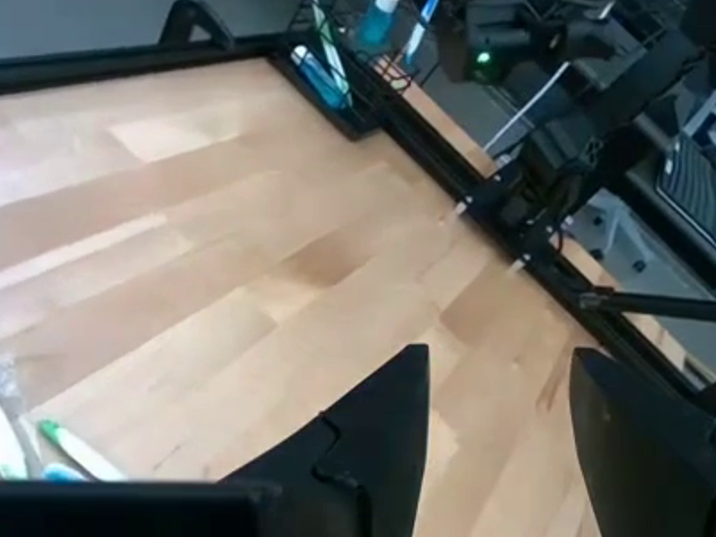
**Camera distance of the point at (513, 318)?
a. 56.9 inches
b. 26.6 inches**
b.

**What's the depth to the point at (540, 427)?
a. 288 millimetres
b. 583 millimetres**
b.

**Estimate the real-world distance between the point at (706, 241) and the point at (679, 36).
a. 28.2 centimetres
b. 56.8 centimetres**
b.

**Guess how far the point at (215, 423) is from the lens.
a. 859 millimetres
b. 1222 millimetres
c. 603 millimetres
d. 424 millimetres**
d.

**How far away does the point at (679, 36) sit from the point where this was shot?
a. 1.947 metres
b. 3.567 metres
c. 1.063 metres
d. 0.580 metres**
d.

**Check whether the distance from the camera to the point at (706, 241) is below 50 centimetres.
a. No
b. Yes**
a.

